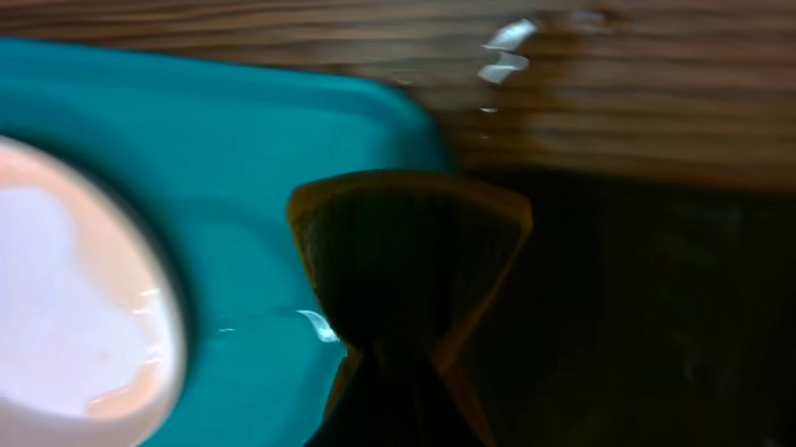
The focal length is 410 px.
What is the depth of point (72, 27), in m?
0.182
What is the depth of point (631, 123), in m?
0.168
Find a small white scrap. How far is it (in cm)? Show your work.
Position in the image: (513, 35)
Opposite edges: (495, 49), (528, 21)
Apparent size = sqrt((528 - 495)^2 + (49 - 21)^2) = 43 px
Actual size ≈ 1.7 cm
Depth = focal length * actual size / apparent size = 410 * 1.7 / 43 = 16.2 cm
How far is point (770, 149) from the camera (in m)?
0.164
